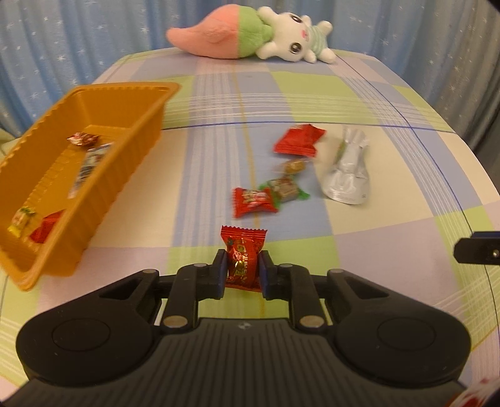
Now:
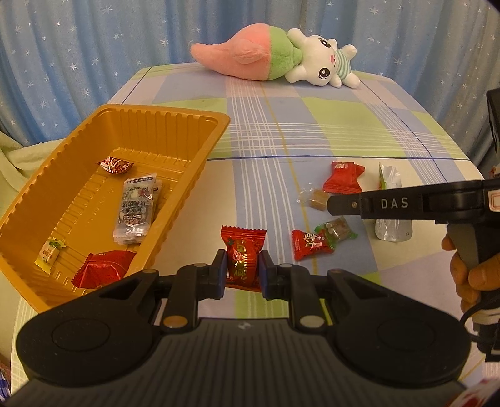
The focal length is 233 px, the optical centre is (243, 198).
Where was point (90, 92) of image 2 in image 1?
[78, 81]
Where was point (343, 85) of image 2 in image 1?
[318, 60]
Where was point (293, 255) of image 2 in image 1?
[233, 214]
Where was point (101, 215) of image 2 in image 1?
[66, 184]
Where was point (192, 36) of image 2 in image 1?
[172, 22]
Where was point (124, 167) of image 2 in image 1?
[90, 139]
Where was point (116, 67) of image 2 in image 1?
[102, 56]
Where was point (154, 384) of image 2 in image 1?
on the gripper
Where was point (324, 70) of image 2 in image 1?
[295, 45]
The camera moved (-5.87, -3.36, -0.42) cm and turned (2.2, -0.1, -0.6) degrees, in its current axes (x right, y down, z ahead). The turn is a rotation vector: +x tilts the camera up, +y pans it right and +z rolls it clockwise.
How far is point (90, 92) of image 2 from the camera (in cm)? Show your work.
In image 1: (78, 81)
Lens distortion: too large to triangulate
Depth: about 64.2 cm
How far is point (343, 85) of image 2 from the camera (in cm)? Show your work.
In image 1: (318, 60)
Lens distortion: too large to triangulate
Depth: about 49.3 cm
